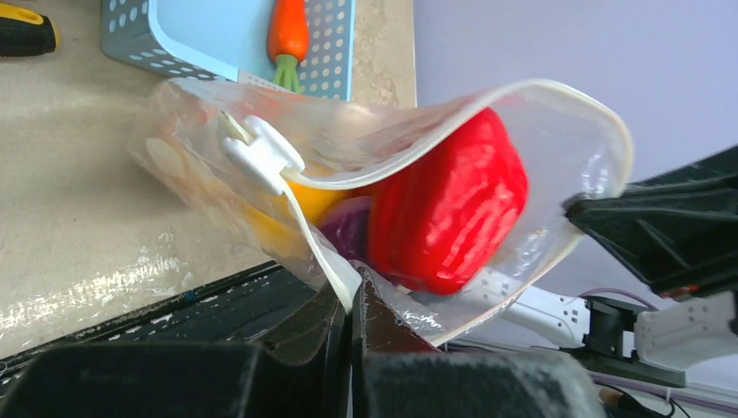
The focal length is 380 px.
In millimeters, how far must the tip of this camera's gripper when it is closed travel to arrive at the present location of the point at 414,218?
36

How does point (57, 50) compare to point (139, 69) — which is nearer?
point (57, 50)

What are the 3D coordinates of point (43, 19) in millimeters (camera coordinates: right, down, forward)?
(-200, -116, 225)

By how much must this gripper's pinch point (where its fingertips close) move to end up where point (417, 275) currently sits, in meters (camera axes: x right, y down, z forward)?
(0.026, 0.004, 0.017)

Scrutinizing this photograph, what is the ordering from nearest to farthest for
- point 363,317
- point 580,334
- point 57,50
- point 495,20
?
point 363,317, point 57,50, point 580,334, point 495,20

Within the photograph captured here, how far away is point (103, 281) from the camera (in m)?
0.281

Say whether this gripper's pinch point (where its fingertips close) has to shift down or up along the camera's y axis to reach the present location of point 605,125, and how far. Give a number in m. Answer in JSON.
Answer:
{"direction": "up", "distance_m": 0.065}

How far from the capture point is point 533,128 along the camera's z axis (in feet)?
0.604

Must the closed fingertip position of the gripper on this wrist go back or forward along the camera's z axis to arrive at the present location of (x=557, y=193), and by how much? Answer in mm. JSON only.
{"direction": "forward", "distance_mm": 61}

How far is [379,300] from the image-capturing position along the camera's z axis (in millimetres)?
104

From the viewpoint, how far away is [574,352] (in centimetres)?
49.1

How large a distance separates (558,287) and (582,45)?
1.414 feet

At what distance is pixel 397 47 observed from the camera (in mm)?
656

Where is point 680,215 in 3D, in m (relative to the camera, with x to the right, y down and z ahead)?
(0.162, 0.003, 0.196)

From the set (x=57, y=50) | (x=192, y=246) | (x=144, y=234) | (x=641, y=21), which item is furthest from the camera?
(x=641, y=21)

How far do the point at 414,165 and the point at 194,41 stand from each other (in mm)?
272

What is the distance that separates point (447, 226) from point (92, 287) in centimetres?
26.9

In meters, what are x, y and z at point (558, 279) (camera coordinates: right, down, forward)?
(0.348, 0.129, 0.705)

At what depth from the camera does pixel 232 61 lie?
14.38 inches

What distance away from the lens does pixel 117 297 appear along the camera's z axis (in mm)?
289

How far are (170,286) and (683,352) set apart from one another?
21.17 inches

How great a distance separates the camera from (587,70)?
2.059ft

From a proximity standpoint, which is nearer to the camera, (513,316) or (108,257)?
(108,257)

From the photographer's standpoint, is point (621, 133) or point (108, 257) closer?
point (621, 133)

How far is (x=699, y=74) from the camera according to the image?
0.556 metres

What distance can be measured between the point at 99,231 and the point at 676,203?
1.226 feet

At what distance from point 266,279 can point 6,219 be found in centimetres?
22.4
